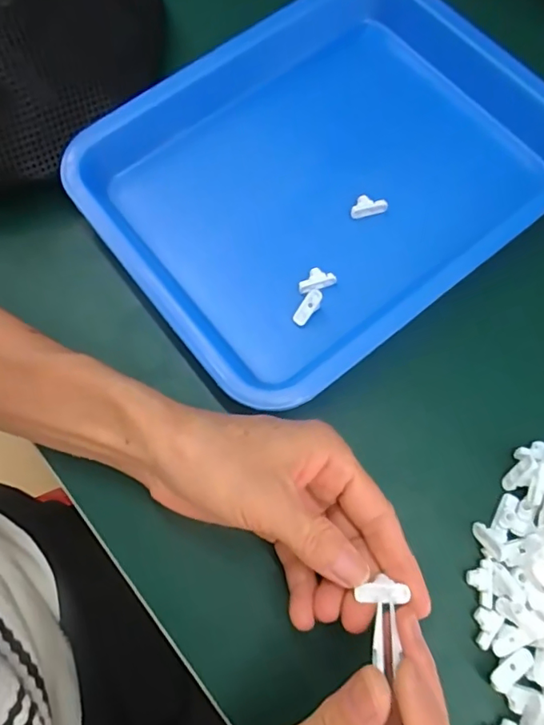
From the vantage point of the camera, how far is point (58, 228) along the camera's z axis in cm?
33.4

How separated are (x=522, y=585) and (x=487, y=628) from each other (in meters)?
0.028

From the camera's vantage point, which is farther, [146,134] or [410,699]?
[146,134]

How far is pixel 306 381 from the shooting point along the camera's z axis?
0.911 feet

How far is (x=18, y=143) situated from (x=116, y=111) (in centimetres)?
6.3

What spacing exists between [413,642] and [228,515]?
0.291ft

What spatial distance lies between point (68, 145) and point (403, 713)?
34.3 centimetres

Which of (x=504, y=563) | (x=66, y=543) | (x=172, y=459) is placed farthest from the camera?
(x=66, y=543)

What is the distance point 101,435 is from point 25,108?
211 mm

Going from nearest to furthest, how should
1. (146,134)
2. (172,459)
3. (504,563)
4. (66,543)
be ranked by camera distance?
(172,459) → (504,563) → (146,134) → (66,543)

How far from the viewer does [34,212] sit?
1.086ft

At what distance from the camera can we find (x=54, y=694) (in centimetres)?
33.8

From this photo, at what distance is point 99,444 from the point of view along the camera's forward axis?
0.248 metres

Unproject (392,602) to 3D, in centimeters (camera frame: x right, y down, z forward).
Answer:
(5.2, 10.4, 22.4)

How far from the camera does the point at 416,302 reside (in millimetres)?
288

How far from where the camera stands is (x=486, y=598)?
0.261 m

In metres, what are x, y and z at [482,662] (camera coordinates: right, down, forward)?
(0.105, 0.150, 0.258)

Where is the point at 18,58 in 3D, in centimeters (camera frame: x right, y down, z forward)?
(-15.2, -18.3, 30.9)

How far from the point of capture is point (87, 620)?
42.3 cm

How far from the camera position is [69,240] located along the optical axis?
33.4 cm

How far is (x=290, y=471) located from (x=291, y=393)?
54mm

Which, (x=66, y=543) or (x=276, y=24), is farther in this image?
(x=66, y=543)

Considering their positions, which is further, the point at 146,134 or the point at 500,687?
the point at 146,134
